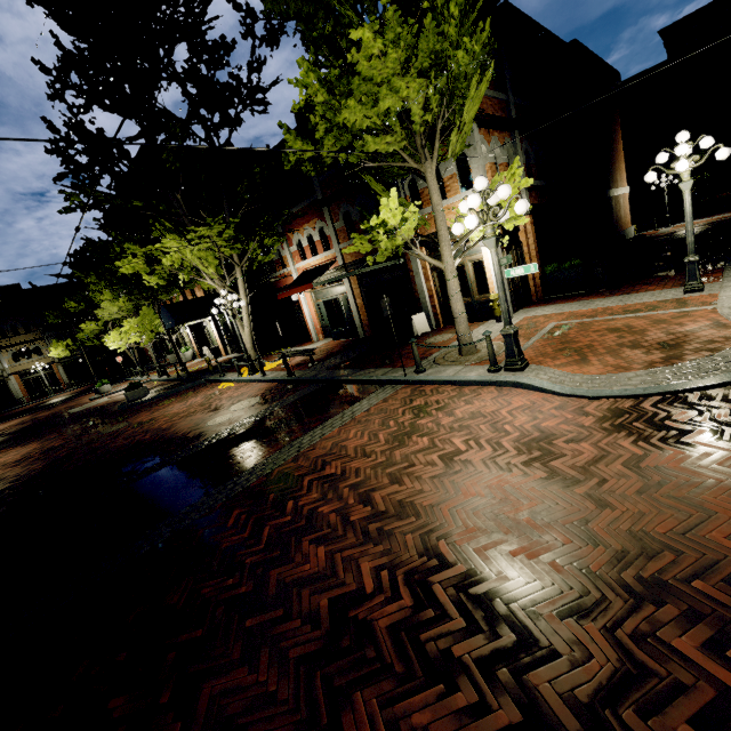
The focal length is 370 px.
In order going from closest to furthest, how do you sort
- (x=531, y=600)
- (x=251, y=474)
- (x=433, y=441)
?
1. (x=531, y=600)
2. (x=433, y=441)
3. (x=251, y=474)

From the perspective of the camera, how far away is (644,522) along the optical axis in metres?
3.25

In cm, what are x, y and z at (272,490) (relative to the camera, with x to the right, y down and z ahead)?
(-144, 193, 564)

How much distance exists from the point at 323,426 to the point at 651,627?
5.97 metres

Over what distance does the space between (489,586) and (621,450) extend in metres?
2.46

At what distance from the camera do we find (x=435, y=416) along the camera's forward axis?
661 cm

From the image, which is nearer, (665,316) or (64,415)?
(665,316)

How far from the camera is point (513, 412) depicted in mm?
5914

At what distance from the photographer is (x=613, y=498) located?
3611mm

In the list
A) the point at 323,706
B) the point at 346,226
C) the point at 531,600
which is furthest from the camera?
the point at 346,226

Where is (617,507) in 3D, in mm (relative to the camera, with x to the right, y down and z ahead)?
(2406, 1359, 3492)

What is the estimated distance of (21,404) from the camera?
124ft

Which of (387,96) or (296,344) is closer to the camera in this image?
(387,96)

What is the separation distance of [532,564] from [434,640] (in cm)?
106

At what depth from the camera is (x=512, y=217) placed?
355 inches

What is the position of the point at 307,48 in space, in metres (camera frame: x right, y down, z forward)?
(-1.44, -7.91, 9.12)

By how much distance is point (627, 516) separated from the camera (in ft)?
11.0

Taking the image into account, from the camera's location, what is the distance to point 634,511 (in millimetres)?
3395

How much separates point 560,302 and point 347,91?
921cm

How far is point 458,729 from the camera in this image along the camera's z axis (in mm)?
2207

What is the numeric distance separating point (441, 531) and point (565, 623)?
1366mm

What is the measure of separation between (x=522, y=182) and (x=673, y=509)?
7910 mm

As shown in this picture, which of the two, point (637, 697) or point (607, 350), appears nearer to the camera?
point (637, 697)
